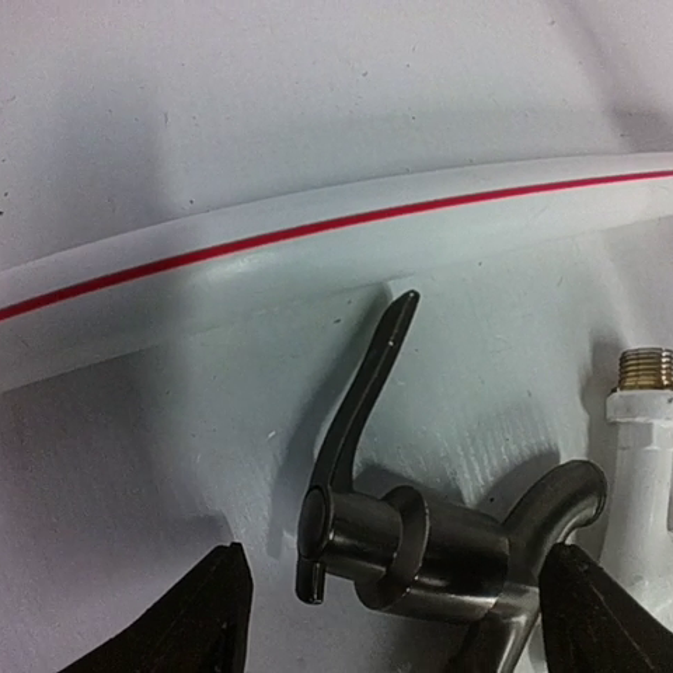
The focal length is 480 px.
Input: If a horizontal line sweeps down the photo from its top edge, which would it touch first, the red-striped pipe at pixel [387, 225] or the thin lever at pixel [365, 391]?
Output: The red-striped pipe
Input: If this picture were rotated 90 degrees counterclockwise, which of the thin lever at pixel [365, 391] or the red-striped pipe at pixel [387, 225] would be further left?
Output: The red-striped pipe
